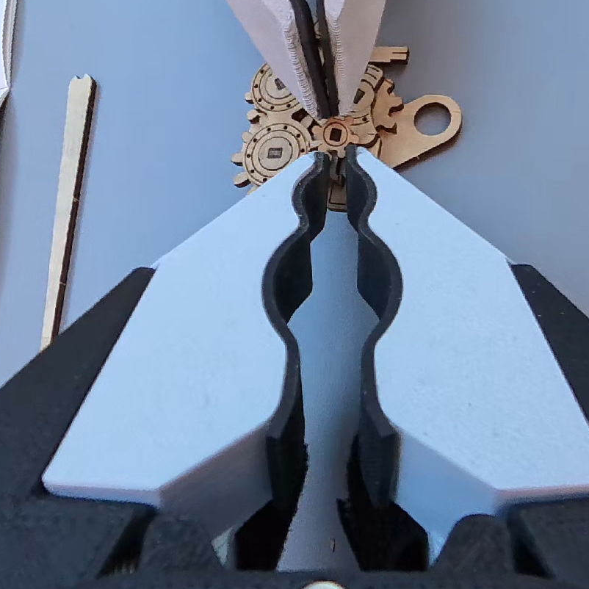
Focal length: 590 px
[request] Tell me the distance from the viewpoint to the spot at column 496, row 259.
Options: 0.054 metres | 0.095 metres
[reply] 0.095 metres
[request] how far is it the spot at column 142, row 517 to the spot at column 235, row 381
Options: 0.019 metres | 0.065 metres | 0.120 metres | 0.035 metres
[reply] 0.019 metres
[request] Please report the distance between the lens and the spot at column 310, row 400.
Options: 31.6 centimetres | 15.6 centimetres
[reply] 15.6 centimetres
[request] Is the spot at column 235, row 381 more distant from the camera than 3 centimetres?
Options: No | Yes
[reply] Yes
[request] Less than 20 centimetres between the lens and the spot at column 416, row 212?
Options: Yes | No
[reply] Yes
